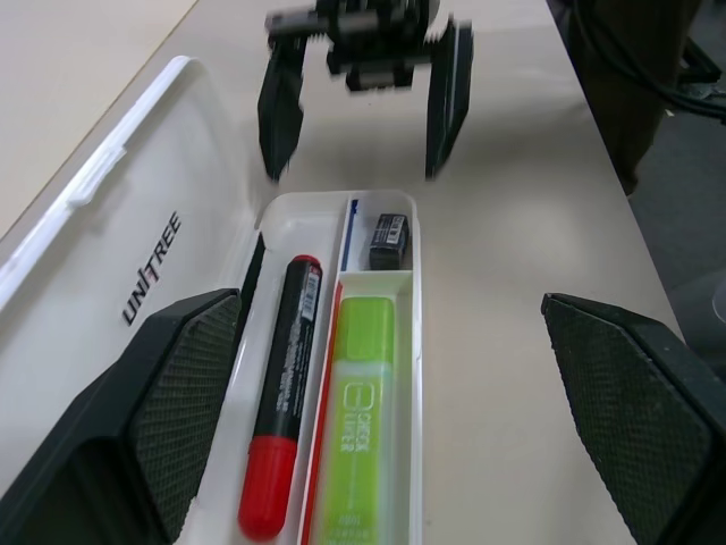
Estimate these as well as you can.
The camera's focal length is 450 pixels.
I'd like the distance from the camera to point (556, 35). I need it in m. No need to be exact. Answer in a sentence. The distance from the camera to point (556, 35) is 0.39 metres.
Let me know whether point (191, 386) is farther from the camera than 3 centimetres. yes
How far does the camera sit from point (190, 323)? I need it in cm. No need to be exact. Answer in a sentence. From the lens, point (190, 323) is about 8 centimetres away.
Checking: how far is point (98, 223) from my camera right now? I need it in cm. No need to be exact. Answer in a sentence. The range from the camera to point (98, 223) is 14 centimetres.
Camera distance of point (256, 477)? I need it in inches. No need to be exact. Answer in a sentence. Point (256, 477) has a depth from the camera of 6 inches.
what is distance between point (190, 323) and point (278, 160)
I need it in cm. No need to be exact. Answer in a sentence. A string stretched from point (190, 323) to point (278, 160) would measure 16 centimetres.
